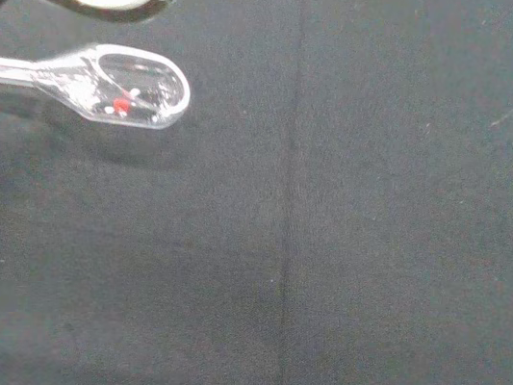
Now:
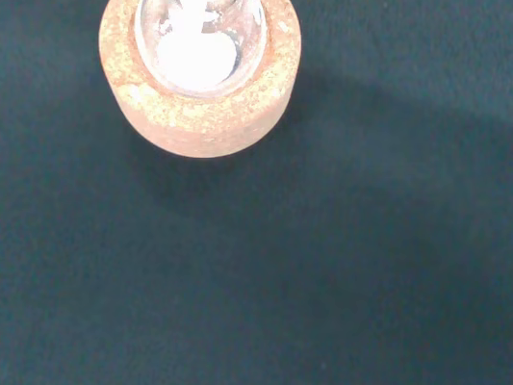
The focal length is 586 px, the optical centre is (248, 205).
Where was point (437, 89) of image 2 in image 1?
[55, 352]
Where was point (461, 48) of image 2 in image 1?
[85, 300]
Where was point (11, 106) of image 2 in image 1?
out of view
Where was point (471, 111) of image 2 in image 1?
[93, 371]
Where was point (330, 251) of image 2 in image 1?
out of view
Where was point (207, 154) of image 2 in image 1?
out of view
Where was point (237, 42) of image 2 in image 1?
out of view
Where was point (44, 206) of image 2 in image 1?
out of view
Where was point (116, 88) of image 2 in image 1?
out of view
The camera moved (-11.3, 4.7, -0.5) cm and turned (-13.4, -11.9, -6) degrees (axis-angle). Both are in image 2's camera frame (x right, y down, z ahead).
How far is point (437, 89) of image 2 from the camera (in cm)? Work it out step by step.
In image 1: (55, 352)
Lens distortion: small
Corrected for the turn = (55, 352) rotated by (13.4, 11.9, 6) degrees = (180, 195)
Shift in x = 180 − 437 = -257 px
Pixels from centre = 180 − 248 = -68 px
Depth = (focal length × move right − pixels from centre × move ahead) / shift = (586 × (-11.3) − (-68) × (-0.5)) / (-257) = (-6621.8 − 34) / (-257) = -6655.8 / (-257) = 25.9 cm
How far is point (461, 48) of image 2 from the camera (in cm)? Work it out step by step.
In image 1: (85, 300)
Lens distortion: small
Corrected for the turn = (85, 300) rotated by (13.4, 11.9, 6) degrees = (210, 150)
Shift in x = 210 − 461 = -251 px
Pixels from centre = 210 − 248 = -38 px
Depth = (focal length × move right − pixels from centre × move ahead) / shift = (586 × (-11.3) − (-38) × (-0.5)) / (-251) = (-6621.8 − 19) / (-251) = -6640.8 / (-251) = 26.5 cm
